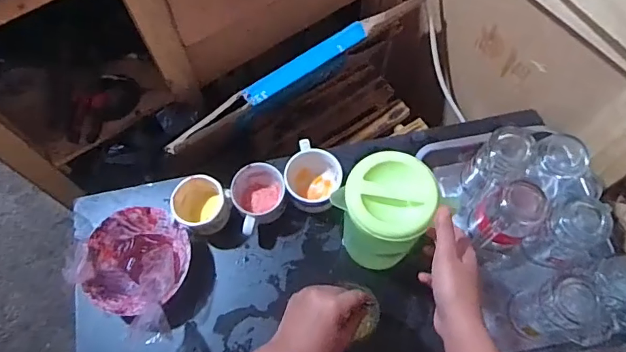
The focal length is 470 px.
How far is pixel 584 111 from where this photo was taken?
29.75 inches

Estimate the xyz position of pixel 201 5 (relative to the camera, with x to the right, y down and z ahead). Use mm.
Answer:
(-180, -275, 763)

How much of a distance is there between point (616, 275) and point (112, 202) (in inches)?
29.54

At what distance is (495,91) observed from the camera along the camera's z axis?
35.74 inches

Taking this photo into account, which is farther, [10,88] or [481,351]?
[10,88]

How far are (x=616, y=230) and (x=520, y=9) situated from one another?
0.403m

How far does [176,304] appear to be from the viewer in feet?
2.307

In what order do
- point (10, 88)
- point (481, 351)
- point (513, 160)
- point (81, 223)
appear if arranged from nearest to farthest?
point (481, 351) < point (513, 160) < point (81, 223) < point (10, 88)

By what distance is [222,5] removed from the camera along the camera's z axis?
79.9 centimetres

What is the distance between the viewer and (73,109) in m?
0.878

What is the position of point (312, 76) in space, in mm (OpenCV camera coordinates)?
(-1, -201, 955)

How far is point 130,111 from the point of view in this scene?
0.858m

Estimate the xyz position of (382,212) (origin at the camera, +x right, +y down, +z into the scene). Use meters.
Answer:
(0.080, 0.042, 0.547)

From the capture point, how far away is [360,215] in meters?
0.547

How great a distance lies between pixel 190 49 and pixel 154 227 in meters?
0.309

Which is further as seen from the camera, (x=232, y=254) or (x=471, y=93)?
(x=471, y=93)

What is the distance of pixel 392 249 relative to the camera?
2.113ft

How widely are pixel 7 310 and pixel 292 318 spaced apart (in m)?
1.428

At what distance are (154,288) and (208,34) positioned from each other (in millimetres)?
437

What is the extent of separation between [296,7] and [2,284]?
53.00 inches

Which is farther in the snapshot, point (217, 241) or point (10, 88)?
point (10, 88)

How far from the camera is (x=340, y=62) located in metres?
0.951

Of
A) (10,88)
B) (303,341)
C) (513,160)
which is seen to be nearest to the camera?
(303,341)
